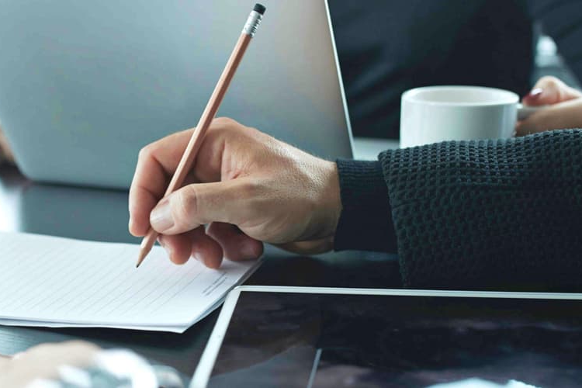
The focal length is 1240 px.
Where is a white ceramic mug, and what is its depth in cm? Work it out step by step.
Pixel: (458, 115)
Endpoints: (401, 117), (535, 109)
Size in pixels = √((535 − 401)² + (117 − 109)²) = 134 px
Actual size ≈ 9.4 cm
Distance = focal length × actual size / size in pixels = 1240 × 9.4 / 134 = 87.0 cm
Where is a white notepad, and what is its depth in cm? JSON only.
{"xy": [56, 285], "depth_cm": 76.0}
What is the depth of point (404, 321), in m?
0.680
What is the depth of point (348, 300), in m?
0.708
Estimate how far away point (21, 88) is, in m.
0.913
